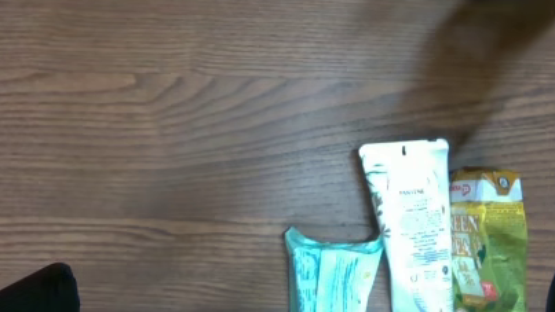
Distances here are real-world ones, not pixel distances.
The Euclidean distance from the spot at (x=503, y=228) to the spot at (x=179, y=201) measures 26 centimeters.
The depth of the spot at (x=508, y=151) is 38 centimeters.
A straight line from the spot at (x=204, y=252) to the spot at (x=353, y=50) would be 22 centimeters long.
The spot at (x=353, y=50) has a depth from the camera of 39 centimeters.
